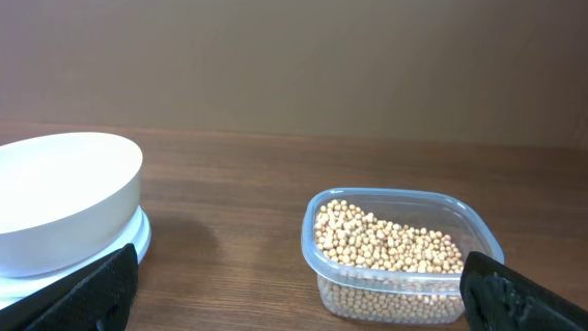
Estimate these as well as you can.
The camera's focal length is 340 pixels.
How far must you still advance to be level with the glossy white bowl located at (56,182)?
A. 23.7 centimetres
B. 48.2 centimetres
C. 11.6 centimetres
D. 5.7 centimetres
A
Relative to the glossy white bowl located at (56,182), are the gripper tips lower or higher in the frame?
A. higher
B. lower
B
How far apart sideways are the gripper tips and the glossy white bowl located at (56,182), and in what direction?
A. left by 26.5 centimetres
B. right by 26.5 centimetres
A
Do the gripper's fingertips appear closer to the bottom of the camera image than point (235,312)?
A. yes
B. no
B
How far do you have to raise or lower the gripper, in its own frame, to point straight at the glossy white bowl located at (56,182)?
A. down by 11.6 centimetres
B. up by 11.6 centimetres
A
